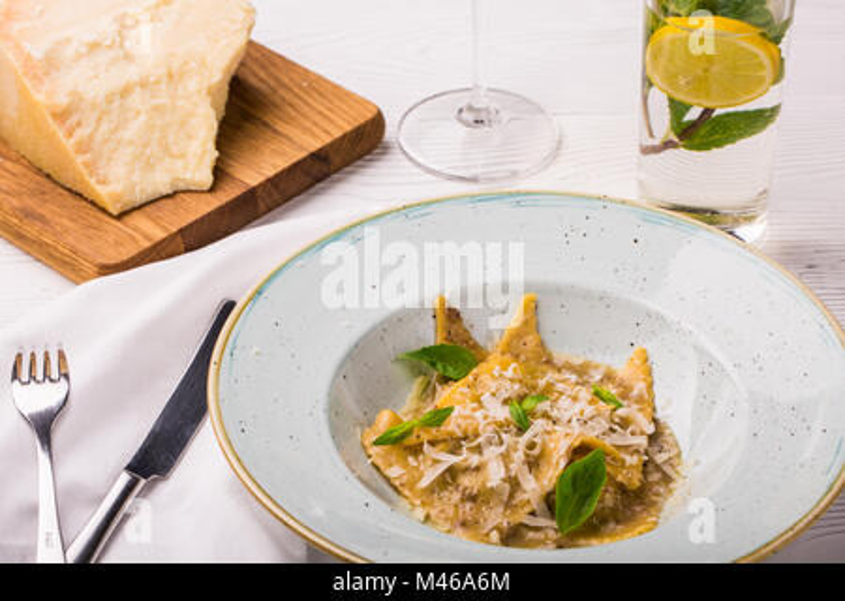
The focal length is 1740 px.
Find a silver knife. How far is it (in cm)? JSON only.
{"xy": [154, 447], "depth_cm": 75.5}
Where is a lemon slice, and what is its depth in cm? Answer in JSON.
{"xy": [712, 62], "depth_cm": 81.5}
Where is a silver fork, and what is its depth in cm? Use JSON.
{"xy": [42, 419], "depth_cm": 75.8}
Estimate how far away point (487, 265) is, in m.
0.80
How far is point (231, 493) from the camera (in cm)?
73.5
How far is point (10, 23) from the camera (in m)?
0.92
